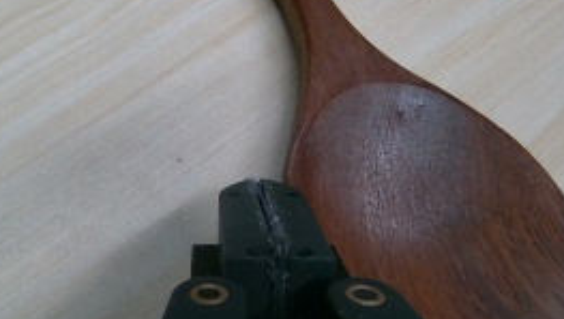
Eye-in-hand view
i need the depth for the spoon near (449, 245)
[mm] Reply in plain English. Looks like 106 mm.
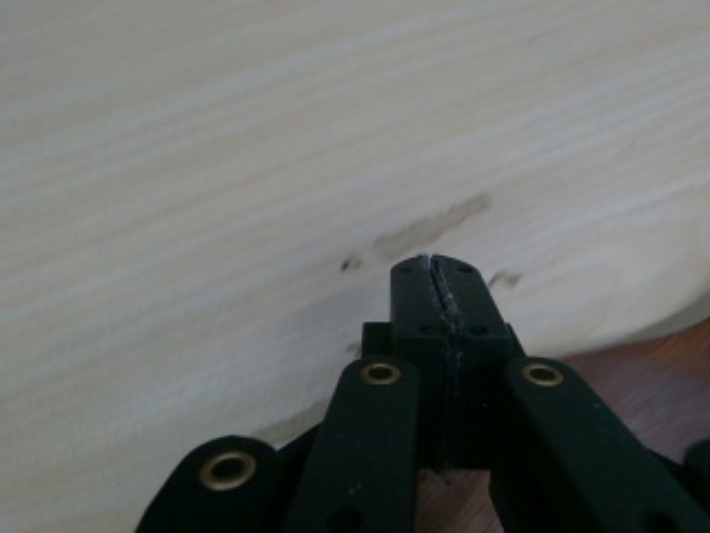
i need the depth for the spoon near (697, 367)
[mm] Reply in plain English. Looks like 98 mm.
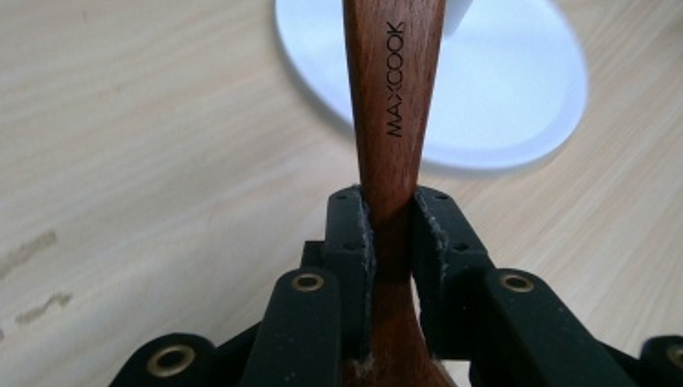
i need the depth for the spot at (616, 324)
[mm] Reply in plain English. Looks like 198 mm.
